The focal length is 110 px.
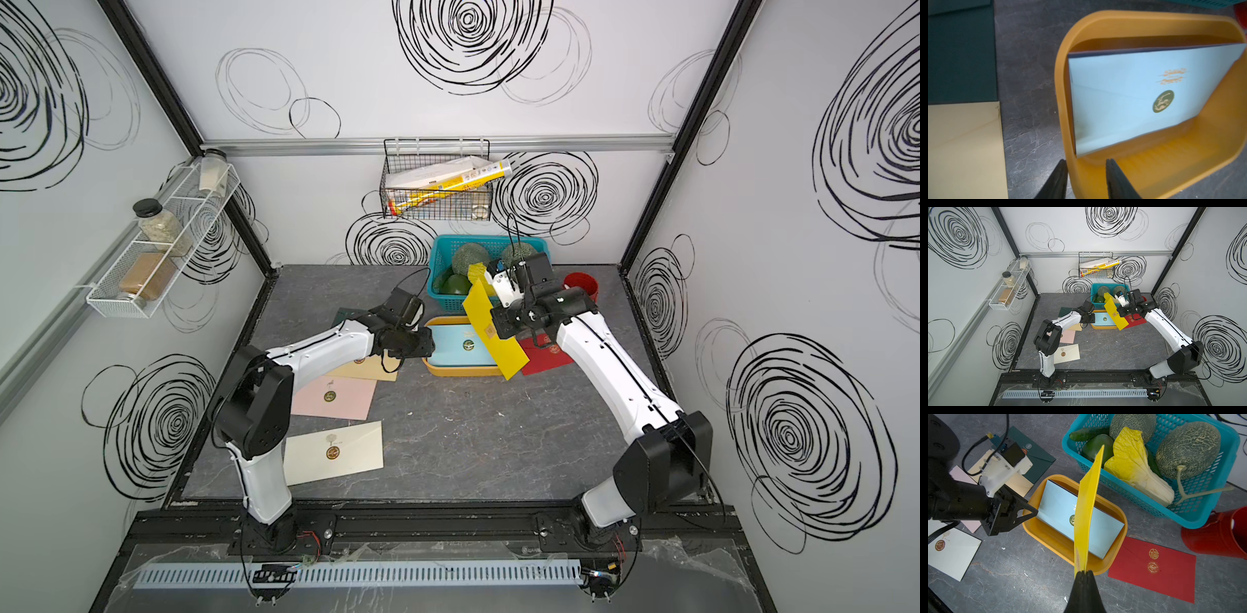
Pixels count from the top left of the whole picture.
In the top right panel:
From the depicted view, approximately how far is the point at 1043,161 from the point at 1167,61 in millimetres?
173

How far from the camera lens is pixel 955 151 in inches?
4.40

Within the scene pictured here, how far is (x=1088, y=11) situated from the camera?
0.144 meters

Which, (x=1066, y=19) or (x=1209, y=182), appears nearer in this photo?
(x=1066, y=19)

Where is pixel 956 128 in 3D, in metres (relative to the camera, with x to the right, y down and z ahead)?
(-0.130, 0.027, 0.111)

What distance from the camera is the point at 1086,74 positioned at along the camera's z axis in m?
0.090

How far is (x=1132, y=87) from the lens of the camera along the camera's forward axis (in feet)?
0.367

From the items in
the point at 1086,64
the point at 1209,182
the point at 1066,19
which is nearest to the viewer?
the point at 1086,64

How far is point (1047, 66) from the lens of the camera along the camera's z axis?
0.438ft

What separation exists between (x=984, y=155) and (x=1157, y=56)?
0.654ft

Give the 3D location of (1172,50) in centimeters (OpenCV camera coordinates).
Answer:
(8.1, -4.4, 10.5)

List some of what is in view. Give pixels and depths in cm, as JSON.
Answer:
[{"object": "tan paper envelope", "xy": [962, 146], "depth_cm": 11.3}, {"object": "light blue paper envelope", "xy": [1126, 103], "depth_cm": 12.0}]

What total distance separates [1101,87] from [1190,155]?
166 mm

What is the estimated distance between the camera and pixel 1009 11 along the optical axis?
120 mm

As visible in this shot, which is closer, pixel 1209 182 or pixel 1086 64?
pixel 1086 64

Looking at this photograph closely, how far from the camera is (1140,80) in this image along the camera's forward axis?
0.365 ft

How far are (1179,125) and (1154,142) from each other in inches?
2.09

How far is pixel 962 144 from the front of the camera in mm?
113
